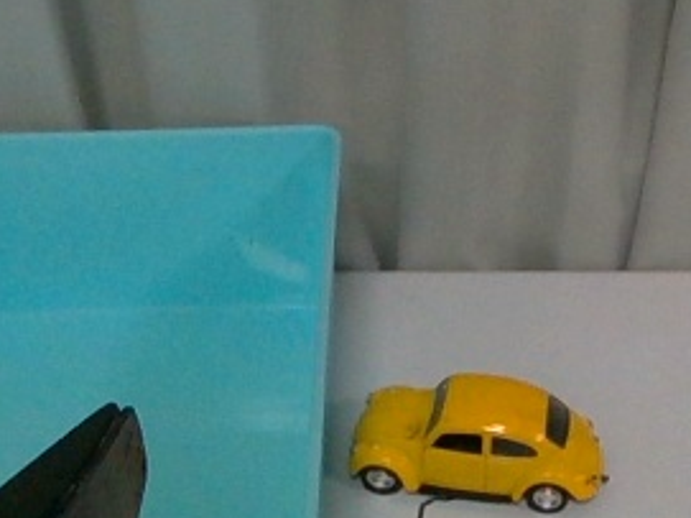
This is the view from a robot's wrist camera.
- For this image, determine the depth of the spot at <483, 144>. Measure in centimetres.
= 50.4
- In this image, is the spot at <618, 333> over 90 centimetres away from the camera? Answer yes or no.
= No.
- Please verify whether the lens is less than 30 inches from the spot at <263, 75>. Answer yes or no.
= Yes.
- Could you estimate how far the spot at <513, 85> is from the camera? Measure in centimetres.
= 48.0
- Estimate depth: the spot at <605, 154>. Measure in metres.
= 0.501
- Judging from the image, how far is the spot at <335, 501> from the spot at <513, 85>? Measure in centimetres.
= 20.8
